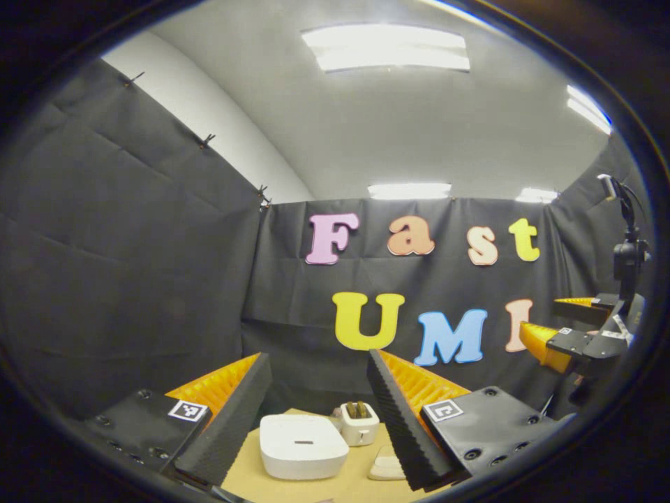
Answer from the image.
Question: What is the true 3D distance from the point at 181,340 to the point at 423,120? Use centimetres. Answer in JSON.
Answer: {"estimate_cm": 305.1}

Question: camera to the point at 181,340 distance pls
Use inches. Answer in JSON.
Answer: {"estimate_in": 29.3}

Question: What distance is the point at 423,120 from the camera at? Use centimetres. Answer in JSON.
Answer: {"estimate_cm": 200.6}

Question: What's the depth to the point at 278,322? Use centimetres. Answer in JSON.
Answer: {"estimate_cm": 114.9}

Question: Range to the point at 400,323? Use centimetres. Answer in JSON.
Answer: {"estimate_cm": 100.4}

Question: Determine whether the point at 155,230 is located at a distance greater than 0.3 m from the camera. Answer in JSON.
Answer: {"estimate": true}

